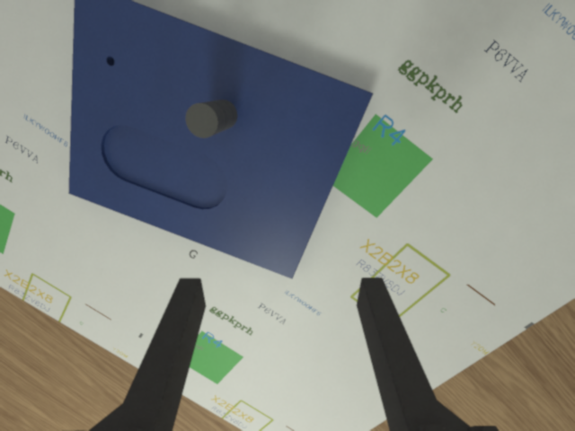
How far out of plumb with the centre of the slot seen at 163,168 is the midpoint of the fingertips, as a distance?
Roughly 3.9 inches

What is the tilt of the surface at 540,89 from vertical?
Roughly 90 deg

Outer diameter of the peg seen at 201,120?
Roughly 0.7 inches

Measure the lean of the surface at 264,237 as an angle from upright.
Roughly 90 deg

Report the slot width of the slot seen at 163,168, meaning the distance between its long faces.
Roughly 1.6 inches

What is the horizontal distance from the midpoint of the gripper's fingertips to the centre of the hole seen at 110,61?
Roughly 6.0 inches

